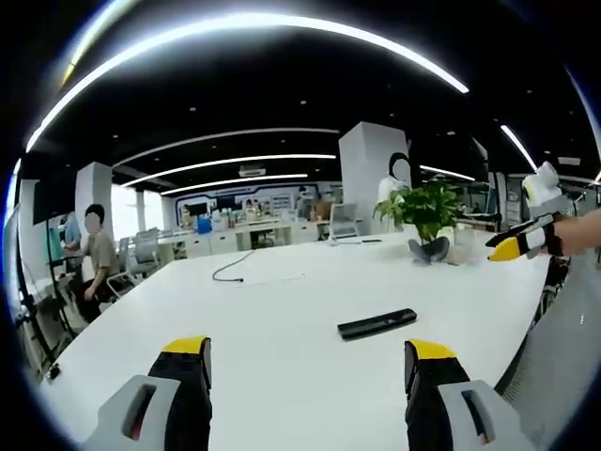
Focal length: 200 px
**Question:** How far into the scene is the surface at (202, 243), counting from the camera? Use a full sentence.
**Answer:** The distance from the camera to the surface at (202, 243) is 249.1cm.

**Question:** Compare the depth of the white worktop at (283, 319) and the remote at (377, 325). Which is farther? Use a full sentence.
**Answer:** Between the remote at (377, 325) and the white worktop at (283, 319), the one that lies farther from the camera is the white worktop.

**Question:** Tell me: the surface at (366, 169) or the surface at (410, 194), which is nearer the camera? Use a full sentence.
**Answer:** Of the surface at (366, 169) and the surface at (410, 194), the camera is closer to the surface at (410, 194).

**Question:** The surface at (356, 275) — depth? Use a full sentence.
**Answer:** The distance from the camera to the surface at (356, 275) is 60.8cm.

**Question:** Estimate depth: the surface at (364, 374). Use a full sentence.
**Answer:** From where the picture was taken, the surface at (364, 374) is about 22.1cm away.

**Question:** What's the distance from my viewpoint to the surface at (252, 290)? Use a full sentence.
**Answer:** Along the camera's viewing axis, the surface at (252, 290) is 55.0cm out.

